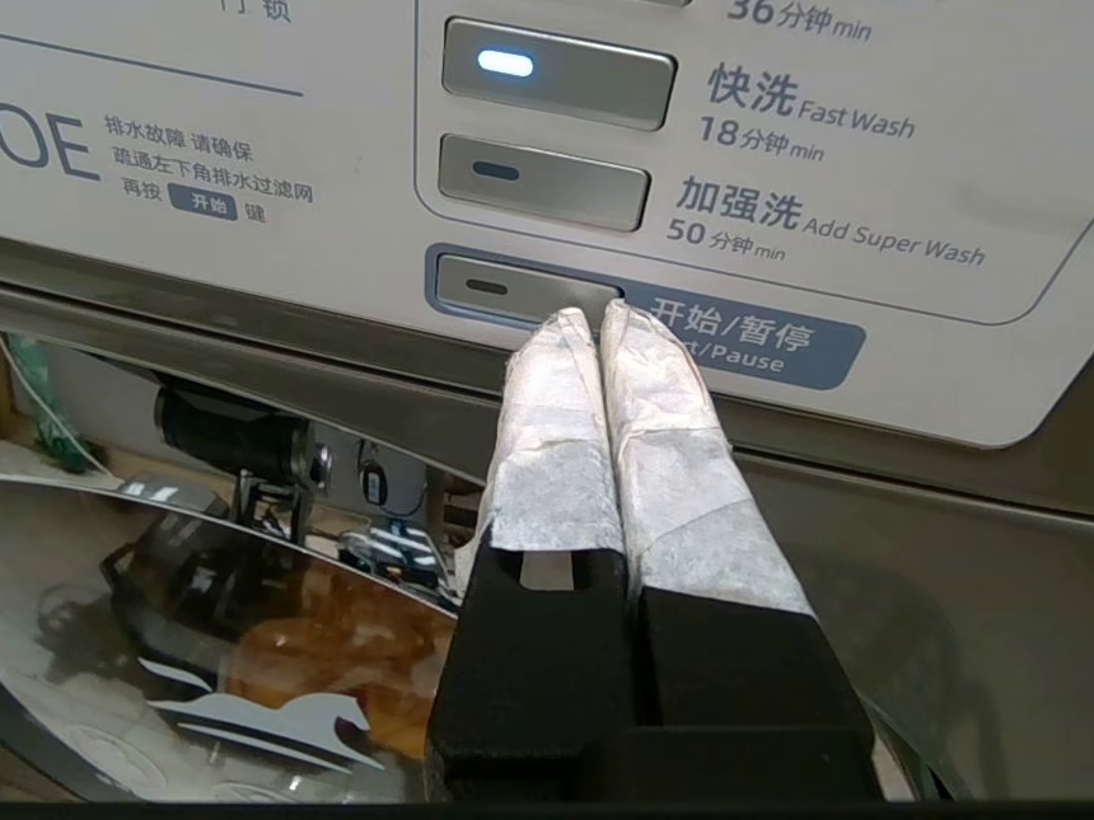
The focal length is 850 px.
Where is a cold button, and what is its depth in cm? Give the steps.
Position in the image: (579, 78)
Edge pixels: (444, 52), (669, 95)
Size in the image = √((669 − 444)² + (95 − 52)²) = 229 px
Real size ≈ 2.8 cm
Depth = focal length × real size / size in the image = 850 × 2.8 / 229 = 10.4 cm
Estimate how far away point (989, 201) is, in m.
0.104
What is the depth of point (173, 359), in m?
0.159
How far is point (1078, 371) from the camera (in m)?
0.121
